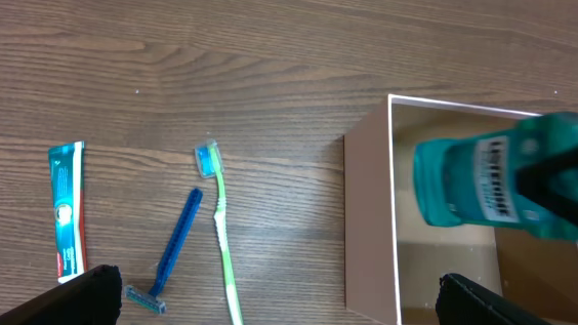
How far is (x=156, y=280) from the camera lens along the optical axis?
29.6 cm

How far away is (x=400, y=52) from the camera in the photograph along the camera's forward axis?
42.9 cm

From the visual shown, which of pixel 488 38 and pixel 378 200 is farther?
pixel 488 38

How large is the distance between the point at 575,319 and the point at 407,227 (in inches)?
6.19

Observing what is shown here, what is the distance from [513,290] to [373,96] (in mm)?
260

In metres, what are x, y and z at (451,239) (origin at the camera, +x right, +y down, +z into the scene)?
(0.180, 0.085, 0.372)

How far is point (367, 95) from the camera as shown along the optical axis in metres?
0.40

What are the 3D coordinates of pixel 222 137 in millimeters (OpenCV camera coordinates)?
(-70, -26, 349)

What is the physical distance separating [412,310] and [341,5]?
0.37 m

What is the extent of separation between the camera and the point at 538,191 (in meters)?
0.19

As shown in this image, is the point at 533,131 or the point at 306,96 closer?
the point at 533,131

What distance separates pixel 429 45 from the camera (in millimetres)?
442

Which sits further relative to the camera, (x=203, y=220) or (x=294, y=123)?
(x=294, y=123)

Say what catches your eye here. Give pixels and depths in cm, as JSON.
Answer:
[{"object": "toothpaste tube", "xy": [68, 212], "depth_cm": 28.4}, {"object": "blue razor", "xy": [171, 253], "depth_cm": 30.3}, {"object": "green toothbrush", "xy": [222, 237], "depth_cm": 31.7}]

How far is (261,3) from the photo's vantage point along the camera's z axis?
1.329ft

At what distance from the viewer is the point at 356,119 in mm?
389

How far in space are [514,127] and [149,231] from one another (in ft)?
1.00

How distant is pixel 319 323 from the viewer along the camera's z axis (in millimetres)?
320
